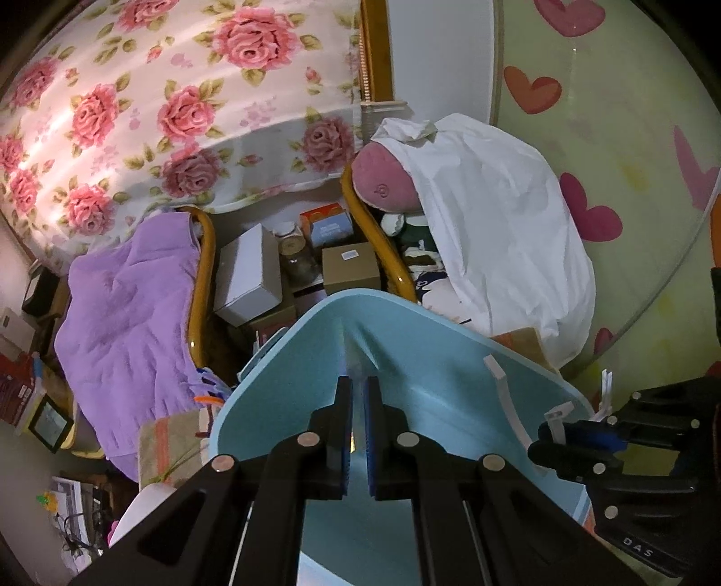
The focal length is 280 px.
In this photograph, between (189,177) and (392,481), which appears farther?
(189,177)

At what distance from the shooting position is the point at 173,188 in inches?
24.63

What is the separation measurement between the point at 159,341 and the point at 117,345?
14.9 centimetres

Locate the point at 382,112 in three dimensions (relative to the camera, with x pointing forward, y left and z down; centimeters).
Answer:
(65.5, -8.1, -58.6)

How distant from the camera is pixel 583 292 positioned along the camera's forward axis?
527 millimetres

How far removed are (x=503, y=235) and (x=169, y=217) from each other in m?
0.823

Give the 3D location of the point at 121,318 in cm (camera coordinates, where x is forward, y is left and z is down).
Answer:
(52.4, 60.0, 1.5)

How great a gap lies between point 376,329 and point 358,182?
404 millimetres

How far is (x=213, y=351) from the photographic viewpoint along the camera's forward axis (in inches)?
22.15

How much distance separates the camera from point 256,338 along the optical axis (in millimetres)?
688

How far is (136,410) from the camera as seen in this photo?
18.96 inches

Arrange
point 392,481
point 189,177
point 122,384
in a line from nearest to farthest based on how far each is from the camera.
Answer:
point 392,481 → point 122,384 → point 189,177

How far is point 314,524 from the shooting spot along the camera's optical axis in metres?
0.221

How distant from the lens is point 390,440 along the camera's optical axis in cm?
8.0

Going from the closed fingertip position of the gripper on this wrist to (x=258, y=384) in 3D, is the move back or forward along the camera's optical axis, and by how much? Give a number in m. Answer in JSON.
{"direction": "forward", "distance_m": 0.119}

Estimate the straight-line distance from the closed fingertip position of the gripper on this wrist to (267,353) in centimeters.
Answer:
15.4

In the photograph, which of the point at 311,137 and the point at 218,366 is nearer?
the point at 218,366

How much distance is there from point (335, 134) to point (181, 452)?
83.3cm

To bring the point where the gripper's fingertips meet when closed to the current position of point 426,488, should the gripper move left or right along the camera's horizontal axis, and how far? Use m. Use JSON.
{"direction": "right", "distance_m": 0.018}

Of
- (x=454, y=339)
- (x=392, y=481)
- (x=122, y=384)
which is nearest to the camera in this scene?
(x=392, y=481)

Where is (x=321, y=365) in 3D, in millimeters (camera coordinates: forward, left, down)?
(327, 41, 64)

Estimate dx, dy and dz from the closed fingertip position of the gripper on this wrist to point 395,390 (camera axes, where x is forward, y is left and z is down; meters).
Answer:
(0.241, -0.057, 0.074)

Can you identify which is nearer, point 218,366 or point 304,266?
point 218,366

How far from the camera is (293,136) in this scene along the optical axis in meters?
0.643

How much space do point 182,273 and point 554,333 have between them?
90.7 cm

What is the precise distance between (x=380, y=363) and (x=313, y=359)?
10.2 cm

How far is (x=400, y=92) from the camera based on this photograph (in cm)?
62.8
